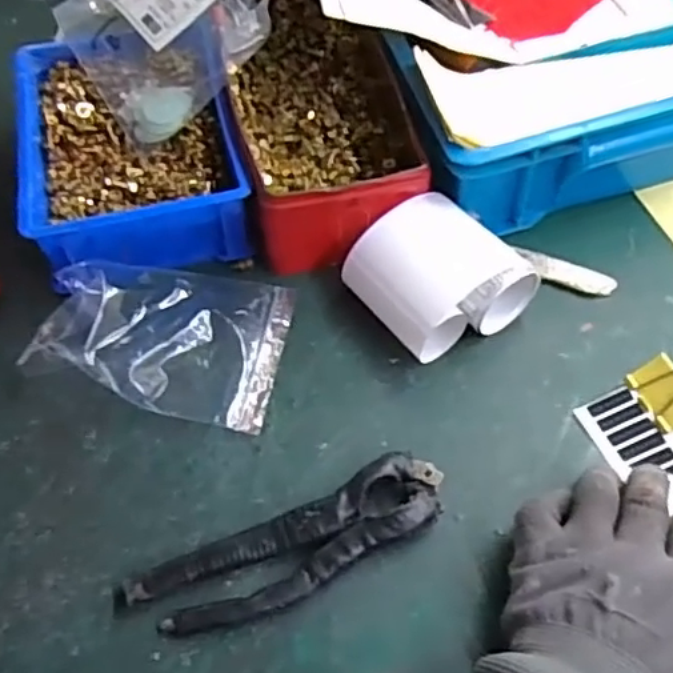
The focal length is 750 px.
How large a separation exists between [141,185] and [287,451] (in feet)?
0.680

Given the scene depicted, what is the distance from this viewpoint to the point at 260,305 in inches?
19.25

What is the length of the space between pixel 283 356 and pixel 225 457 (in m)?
0.075

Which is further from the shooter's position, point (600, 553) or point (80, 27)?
point (80, 27)

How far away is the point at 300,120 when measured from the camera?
1.799 ft

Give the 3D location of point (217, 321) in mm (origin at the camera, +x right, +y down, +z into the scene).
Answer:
(-76, -9, 475)

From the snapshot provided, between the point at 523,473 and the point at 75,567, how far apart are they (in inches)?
9.90

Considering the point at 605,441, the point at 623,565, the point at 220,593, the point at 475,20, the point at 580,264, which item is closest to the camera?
the point at 623,565

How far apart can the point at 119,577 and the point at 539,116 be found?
1.362ft

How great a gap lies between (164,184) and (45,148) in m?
0.092

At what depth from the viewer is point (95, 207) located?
1.608ft

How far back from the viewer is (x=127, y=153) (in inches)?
20.43

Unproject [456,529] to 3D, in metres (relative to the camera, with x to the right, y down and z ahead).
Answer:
(0.064, 0.104, 0.404)

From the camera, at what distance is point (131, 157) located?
20.28 inches

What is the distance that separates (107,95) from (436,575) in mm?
403

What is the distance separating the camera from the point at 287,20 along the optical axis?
594mm

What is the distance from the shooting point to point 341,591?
1.263 feet

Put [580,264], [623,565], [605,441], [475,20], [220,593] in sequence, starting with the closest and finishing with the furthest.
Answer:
1. [623,565]
2. [220,593]
3. [605,441]
4. [580,264]
5. [475,20]

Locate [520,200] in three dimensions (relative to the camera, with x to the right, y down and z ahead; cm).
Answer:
(12.2, -9.0, 50.4)

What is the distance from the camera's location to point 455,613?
0.380 metres

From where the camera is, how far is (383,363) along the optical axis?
46.9cm

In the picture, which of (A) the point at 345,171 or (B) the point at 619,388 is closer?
(B) the point at 619,388
